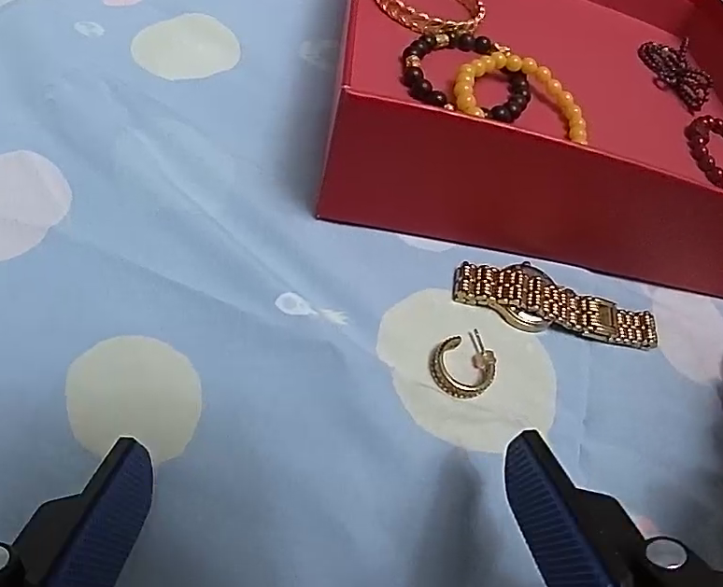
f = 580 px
- Depth estimate for the spot at pixel 557,487, please.
- 9.5 centimeters
- Tell me how far it is between the spot at pixel 94,465 and the spot at pixel 557,487.
- 9.9 centimeters
- Of the spot at pixel 618,539 and the spot at pixel 27,363, which lies nearer to the camera?
- the spot at pixel 618,539
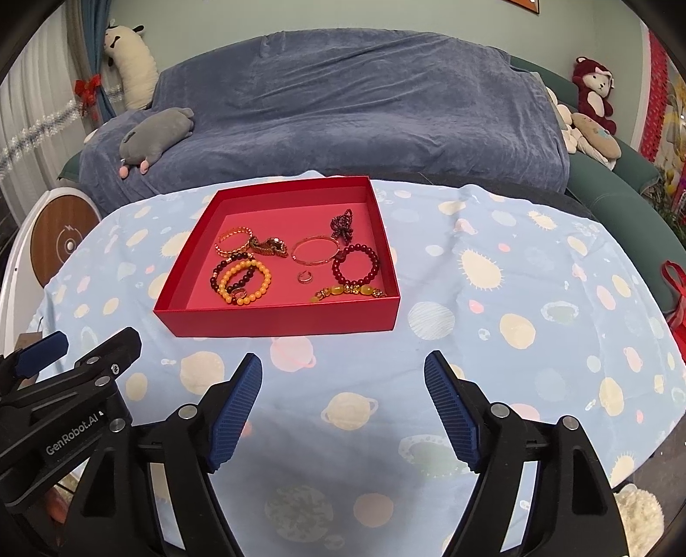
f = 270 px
- Depth estimate for the spot at pixel 298,139, please.
- 85.3 centimeters
- Tell me how far it is between the spot at pixel 309,498 and the spot at pixel 318,493.
- 0.8 centimeters
- Of the spot at pixel 318,493 and the spot at pixel 429,290, which lies nearer to the camera?
- the spot at pixel 318,493
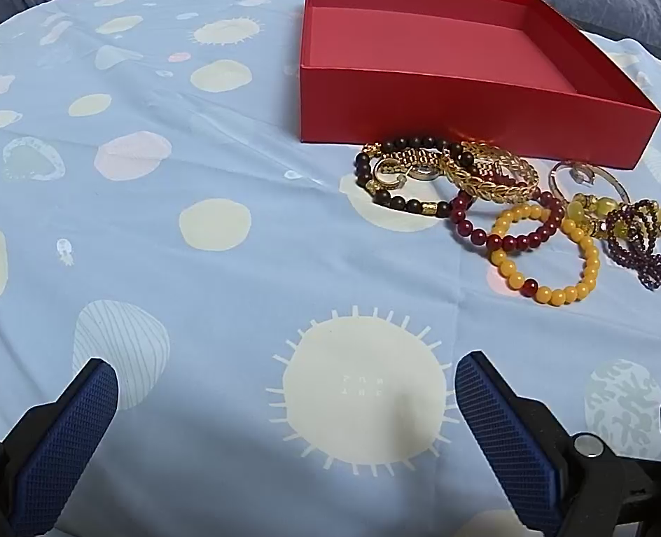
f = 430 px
- Depth estimate for the spot at pixel 265,380, please.
- 15.3 centimeters
- Tell me how far it is between the spot at pixel 503,262 and the spot at pixel 614,396.
- 8.2 centimeters
- Of the spot at pixel 647,152 and the spot at pixel 61,187, which lies nearer to the camera?
- the spot at pixel 61,187
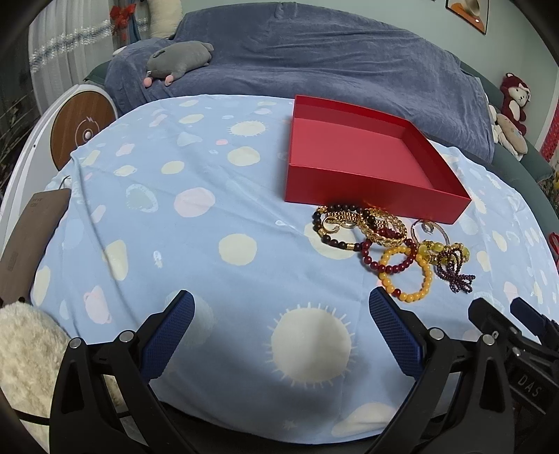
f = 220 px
- Depth estimate for the spot at pixel 148,90, please.
- 77.2 centimeters
- Tell me how far it is between the spot at pixel 231,401 and the spot at pixel 266,103.
- 51.5 centimeters
- Of the spot at pixel 231,401 and the spot at pixel 311,154, which lies nearer to the camera?
- the spot at pixel 231,401
